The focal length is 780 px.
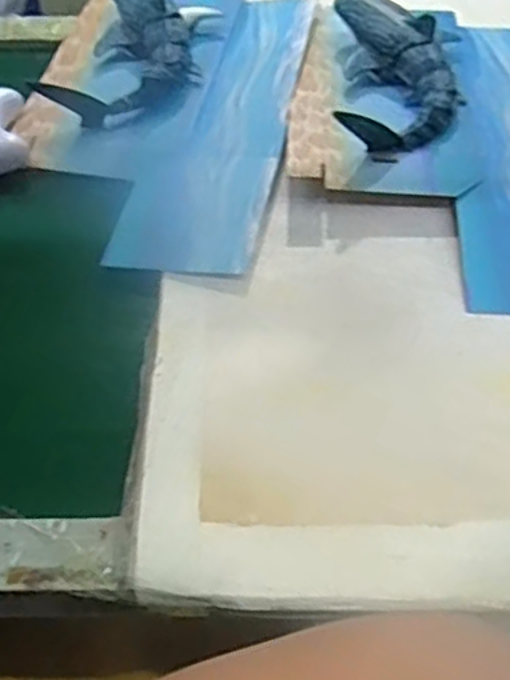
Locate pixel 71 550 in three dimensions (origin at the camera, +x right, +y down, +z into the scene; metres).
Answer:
(-0.120, 0.138, 0.501)

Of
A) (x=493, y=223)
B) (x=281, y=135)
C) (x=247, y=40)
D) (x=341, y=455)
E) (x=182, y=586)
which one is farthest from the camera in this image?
(x=247, y=40)

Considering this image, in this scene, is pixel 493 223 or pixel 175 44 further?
pixel 175 44

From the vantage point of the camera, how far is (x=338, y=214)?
2.307ft

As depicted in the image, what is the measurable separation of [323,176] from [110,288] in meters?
0.215

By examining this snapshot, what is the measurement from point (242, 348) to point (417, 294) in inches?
6.17

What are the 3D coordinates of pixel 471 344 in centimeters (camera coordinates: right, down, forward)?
(17.3, 0.4, 62.3)

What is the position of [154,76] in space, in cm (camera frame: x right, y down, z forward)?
(-10.2, -26.6, 79.6)

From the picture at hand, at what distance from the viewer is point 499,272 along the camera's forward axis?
0.652 metres

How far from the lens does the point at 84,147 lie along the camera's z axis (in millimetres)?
780

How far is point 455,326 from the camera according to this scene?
0.632 meters

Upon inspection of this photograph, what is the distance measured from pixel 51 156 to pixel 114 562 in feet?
1.461

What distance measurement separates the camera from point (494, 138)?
75.5 cm

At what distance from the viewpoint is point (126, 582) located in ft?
1.589

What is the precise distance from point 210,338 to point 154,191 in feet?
0.634

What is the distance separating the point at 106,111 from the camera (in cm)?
78.3

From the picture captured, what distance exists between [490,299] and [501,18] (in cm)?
45.8

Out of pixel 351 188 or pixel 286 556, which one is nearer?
pixel 286 556

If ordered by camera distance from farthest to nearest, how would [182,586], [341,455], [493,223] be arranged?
[493,223], [341,455], [182,586]

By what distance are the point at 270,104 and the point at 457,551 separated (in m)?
0.491

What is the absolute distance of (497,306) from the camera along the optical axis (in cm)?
63.9

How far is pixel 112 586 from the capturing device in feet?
1.594

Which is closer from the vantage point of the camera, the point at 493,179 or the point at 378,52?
the point at 493,179
